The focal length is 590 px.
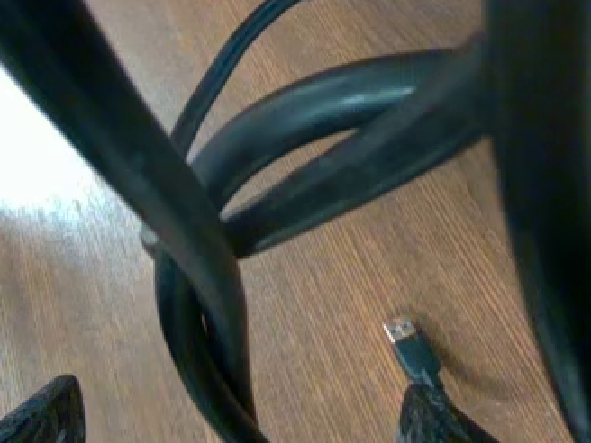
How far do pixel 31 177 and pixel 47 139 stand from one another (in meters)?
0.028

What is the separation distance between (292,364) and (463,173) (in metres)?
0.129

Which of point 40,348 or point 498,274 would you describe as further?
point 40,348

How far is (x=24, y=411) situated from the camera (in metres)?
0.076

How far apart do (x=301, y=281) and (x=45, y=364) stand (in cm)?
14.8

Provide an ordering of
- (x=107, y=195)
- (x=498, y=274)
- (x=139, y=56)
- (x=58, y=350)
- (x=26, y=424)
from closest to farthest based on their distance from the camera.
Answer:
(x=26, y=424)
(x=498, y=274)
(x=58, y=350)
(x=107, y=195)
(x=139, y=56)

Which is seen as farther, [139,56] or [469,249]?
[139,56]

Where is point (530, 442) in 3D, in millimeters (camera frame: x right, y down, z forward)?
(98, 92, 256)

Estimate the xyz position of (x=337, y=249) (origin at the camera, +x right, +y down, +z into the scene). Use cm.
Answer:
(2.1, 1.4, 30.4)

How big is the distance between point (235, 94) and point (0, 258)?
0.175 meters

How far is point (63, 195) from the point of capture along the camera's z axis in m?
0.351

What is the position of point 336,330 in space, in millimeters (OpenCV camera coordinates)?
(19, 53, 289)

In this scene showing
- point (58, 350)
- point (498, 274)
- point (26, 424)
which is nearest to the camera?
point (26, 424)

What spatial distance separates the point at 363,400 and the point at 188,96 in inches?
8.10

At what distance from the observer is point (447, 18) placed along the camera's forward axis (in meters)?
0.343

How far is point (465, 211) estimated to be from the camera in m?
0.298

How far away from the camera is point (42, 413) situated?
0.076m

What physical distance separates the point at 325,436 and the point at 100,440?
11.4 cm

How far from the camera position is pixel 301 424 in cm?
27.6

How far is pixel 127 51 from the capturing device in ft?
1.261

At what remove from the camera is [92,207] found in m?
0.344

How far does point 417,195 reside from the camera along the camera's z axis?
307 millimetres

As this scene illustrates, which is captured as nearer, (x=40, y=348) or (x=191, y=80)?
(x=40, y=348)
